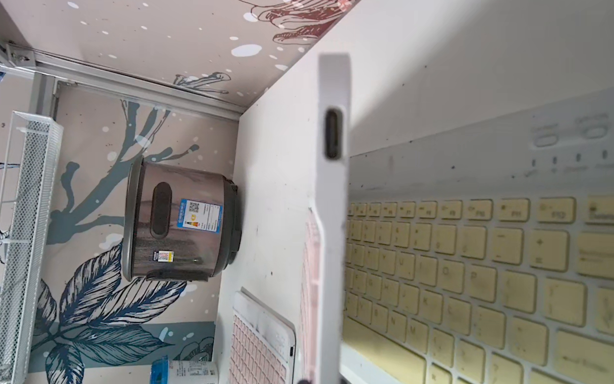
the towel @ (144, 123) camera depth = not visible
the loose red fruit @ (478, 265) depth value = not in the image
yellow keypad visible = yep
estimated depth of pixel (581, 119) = 5 inches
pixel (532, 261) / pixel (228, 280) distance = 23 inches
